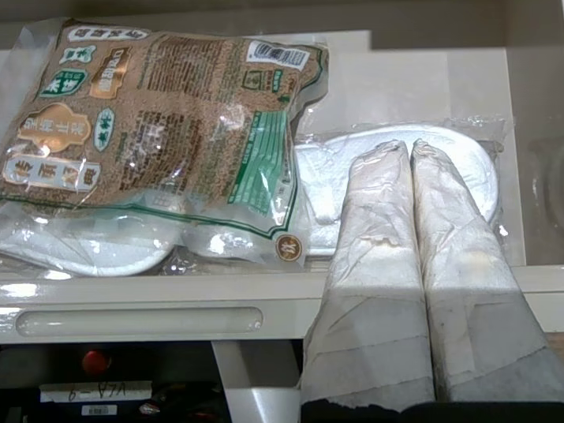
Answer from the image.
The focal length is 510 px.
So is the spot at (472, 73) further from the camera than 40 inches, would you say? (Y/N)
N
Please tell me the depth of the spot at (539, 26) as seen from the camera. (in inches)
13.7
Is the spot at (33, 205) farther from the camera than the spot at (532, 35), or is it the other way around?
spot at (33, 205)
